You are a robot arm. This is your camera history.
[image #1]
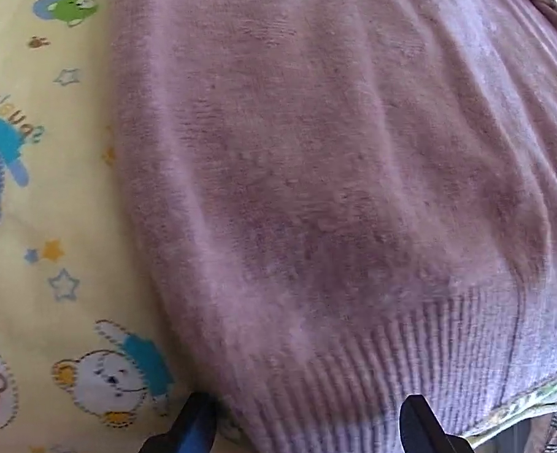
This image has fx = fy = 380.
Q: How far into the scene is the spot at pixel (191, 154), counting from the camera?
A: I'd estimate 11.4 cm.
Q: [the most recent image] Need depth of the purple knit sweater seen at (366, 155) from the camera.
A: 13.1 cm.
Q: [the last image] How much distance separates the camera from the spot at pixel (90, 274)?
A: Roughly 9.9 cm.
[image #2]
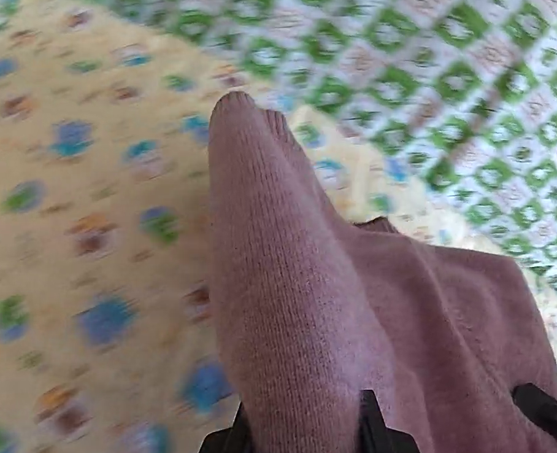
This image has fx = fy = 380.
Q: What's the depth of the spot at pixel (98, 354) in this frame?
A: Around 20.0 cm.
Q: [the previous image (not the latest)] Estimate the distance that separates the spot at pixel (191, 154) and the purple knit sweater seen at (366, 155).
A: The distance is about 6.0 cm.
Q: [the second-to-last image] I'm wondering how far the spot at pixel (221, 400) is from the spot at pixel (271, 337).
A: Just about 2.4 cm.
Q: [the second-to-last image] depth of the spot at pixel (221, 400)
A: It's about 10.0 cm away.
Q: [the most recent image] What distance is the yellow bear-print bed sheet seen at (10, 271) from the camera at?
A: The depth is 19.8 cm.
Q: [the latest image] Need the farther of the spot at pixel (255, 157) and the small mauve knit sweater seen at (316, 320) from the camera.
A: The spot at pixel (255, 157) is further away.
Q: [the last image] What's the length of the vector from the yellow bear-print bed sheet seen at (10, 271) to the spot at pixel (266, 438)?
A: Roughly 20.5 cm.
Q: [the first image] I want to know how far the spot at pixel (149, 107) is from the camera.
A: Around 11.1 cm.
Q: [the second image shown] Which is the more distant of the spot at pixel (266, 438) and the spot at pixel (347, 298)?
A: Looks like the spot at pixel (347, 298).
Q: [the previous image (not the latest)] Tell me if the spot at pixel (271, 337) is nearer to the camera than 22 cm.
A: yes
